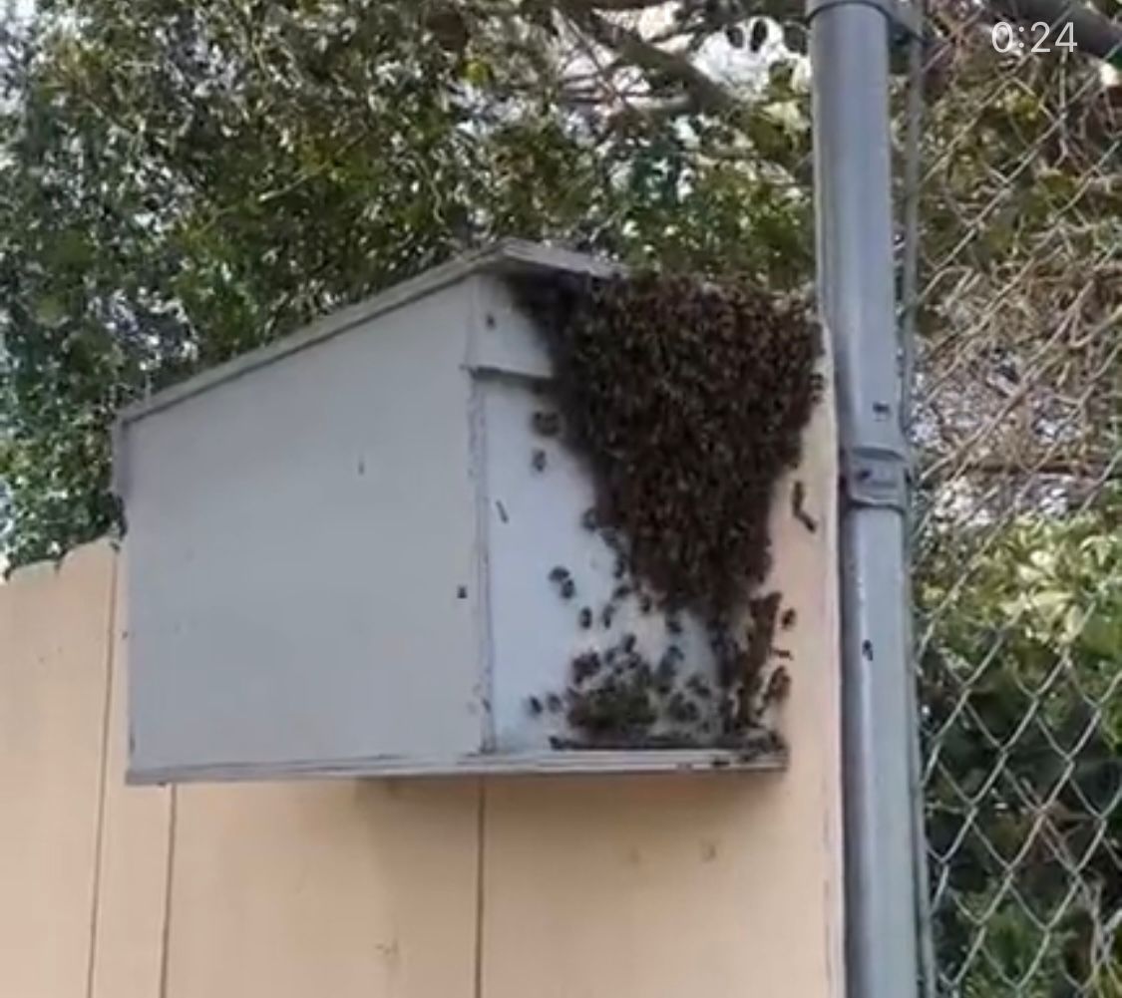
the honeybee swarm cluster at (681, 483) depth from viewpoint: 1.85 m
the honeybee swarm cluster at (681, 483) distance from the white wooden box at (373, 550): 0.25 m
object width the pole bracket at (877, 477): 0.06 m
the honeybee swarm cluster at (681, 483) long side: 0.35 m
